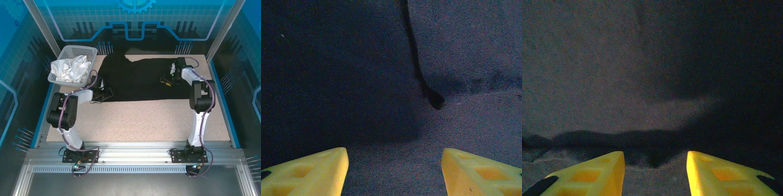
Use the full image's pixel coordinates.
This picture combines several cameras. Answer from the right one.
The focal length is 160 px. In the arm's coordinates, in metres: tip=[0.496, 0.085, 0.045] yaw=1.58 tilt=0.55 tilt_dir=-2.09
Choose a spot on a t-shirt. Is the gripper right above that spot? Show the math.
T-shirt: pixel (603, 61)
Spot straight below the gripper: (674, 138)
Offset right in the image: about -0.066 m
Offset up in the image: about 0.059 m
Image right, in the arm's axes = (cos(yaw), sin(yaw)) = (cos(1.58), sin(1.58)) = (-0.009, 1.000)
Image up, in the arm's axes = (-sin(yaw), cos(yaw)) = (-1.000, -0.009)
Move = offset right * image right + offset up * image up = -0.066 * (-0.009, 1.000) + 0.059 * (-1.000, -0.009) = (-0.058, -0.067) m
New position = tip + move = (0.496, 0.085) + (-0.058, -0.067) = (0.438, 0.018) m
Length of the move = sqrt((-0.058)^2 + (-0.067)^2) = 0.089 m
Lined up (within 0.02 m)? 0.089 >= 0.02, so no
